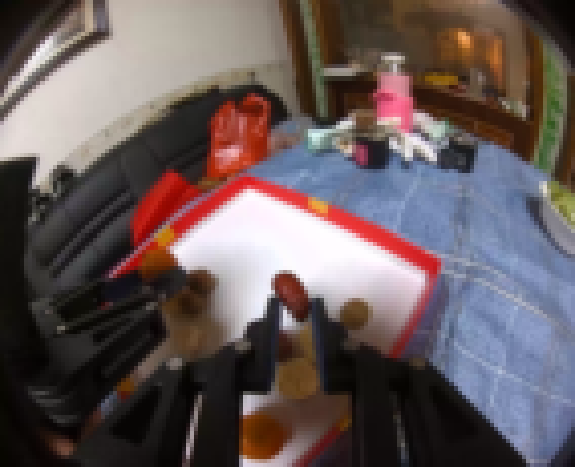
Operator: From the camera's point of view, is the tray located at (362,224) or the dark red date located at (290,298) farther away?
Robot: tray
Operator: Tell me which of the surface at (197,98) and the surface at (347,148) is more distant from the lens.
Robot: surface at (197,98)
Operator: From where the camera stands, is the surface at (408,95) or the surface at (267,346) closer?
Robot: surface at (267,346)
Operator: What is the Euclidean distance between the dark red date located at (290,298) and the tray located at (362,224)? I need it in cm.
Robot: 11.5
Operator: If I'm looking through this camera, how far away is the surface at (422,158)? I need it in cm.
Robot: 29.1
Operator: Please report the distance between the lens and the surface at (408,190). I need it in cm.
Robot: 26.4
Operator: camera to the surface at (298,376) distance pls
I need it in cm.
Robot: 12.3
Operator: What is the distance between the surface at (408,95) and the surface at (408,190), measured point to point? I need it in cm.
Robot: 23.0
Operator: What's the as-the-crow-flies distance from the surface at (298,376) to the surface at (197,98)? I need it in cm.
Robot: 136.5
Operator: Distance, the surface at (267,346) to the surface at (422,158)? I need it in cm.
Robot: 35.4
